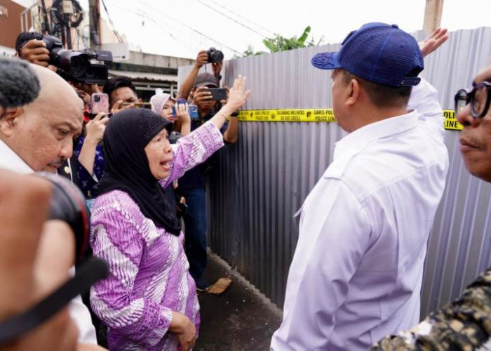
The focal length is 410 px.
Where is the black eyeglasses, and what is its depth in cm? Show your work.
Pixel: (475, 100)
Edge pixels: (455, 108), (489, 93)
Size in the image = sqrt((489 - 455)^2 + (108 - 93)^2) = 37 px
Actual size: about 8.7 cm
Depth = focal length * actual size / size in the image = 410 * 8.7 / 37 = 96.4 cm
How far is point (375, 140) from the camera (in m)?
1.142
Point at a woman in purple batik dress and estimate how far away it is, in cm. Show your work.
Pixel: (147, 230)
Edge pixels: (137, 348), (160, 116)
Size in the image = sqrt((160 - 137)^2 + (348 - 116)^2) = 233 px
Actual size: about 81.0 cm
Depth = focal length * actual size / size in the image = 410 * 81.0 / 233 = 142.5 cm
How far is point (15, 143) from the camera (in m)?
1.120
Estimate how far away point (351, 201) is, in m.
1.036
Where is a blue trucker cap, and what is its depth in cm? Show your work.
Pixel: (377, 56)
Edge pixels: (315, 55), (422, 59)
Size in the image = sqrt((422 - 315)^2 + (59 - 55)^2) = 107 px
Actual size: about 29.8 cm
Depth = focal length * actual size / size in the image = 410 * 29.8 / 107 = 114.2 cm
